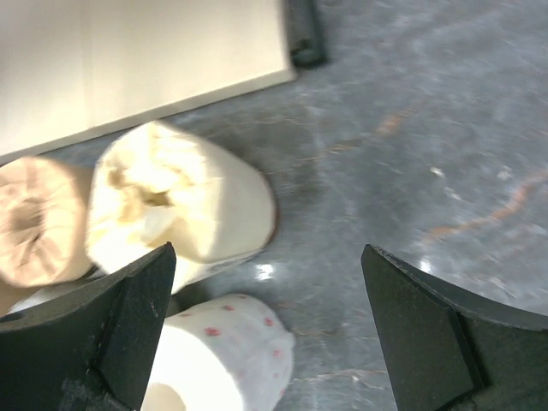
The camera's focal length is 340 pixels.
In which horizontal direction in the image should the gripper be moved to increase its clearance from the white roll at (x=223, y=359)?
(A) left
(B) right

B

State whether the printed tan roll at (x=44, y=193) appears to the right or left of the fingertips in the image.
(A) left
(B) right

A

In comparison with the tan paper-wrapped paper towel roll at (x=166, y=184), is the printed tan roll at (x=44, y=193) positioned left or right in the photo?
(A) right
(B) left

B

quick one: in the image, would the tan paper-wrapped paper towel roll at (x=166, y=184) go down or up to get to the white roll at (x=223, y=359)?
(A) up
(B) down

B

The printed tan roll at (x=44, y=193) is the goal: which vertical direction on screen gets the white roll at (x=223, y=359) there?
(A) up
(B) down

A

